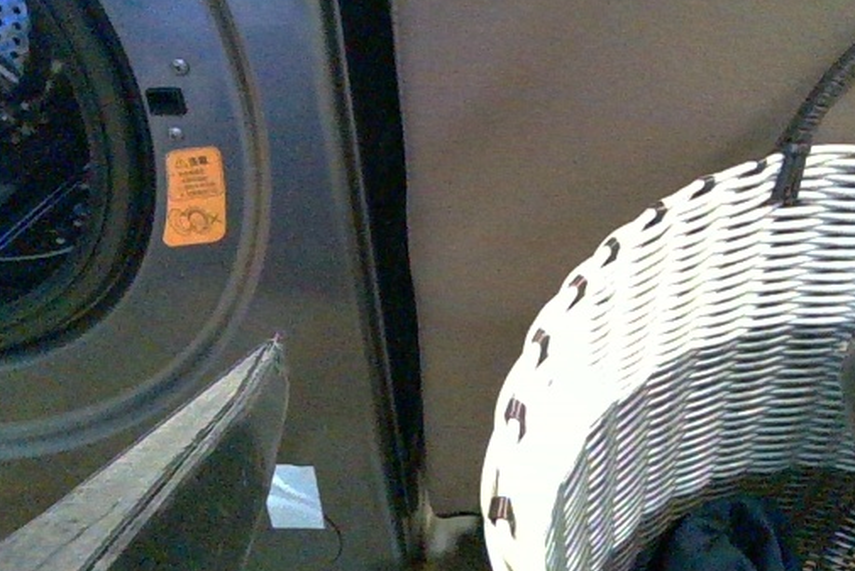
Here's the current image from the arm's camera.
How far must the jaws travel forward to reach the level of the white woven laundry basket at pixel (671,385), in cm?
20.5

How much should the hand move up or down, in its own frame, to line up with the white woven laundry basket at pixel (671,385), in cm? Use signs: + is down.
21.3

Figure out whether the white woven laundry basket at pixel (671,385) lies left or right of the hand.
right

